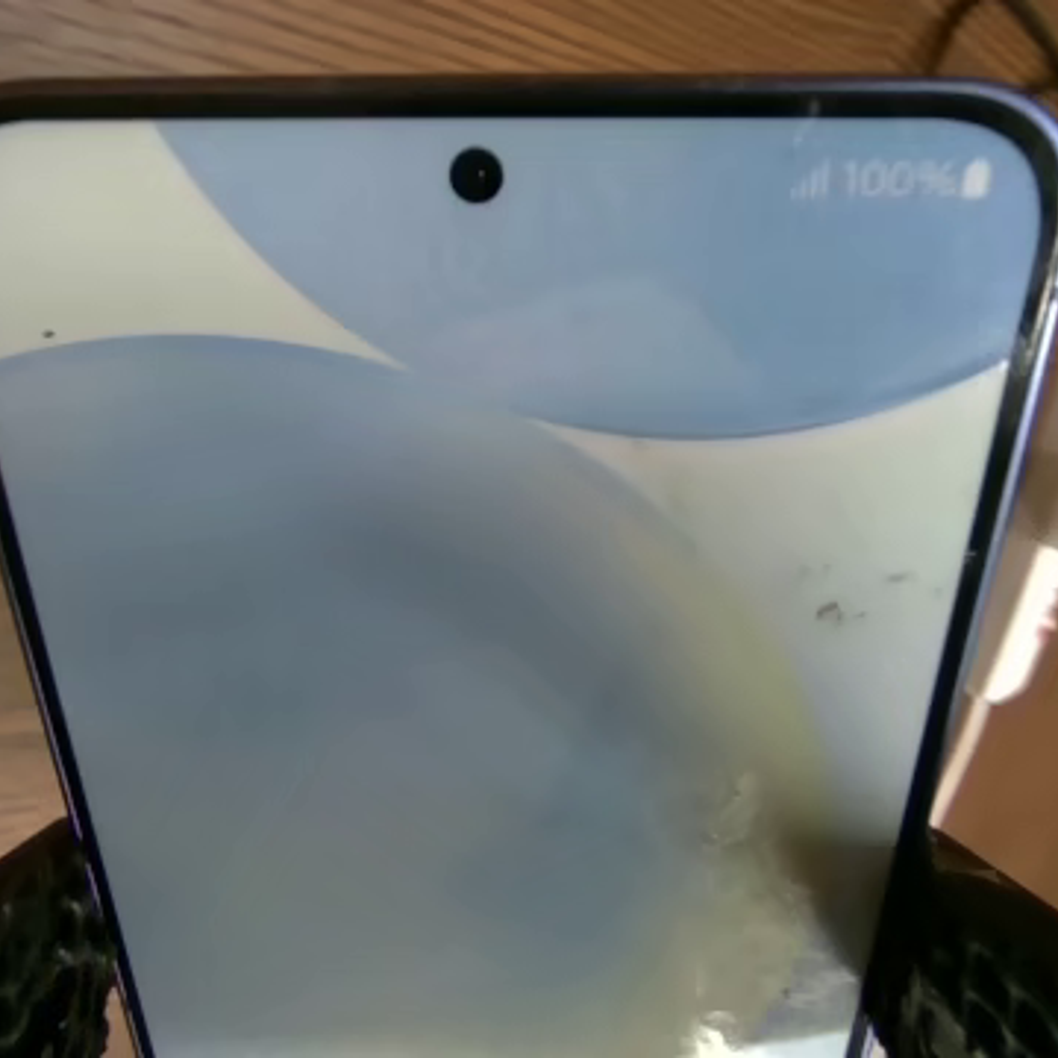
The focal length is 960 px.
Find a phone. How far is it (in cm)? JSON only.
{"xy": [498, 383], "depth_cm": 6.6}
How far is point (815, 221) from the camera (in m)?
0.060
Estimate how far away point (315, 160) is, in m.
0.061
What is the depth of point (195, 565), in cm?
7.4
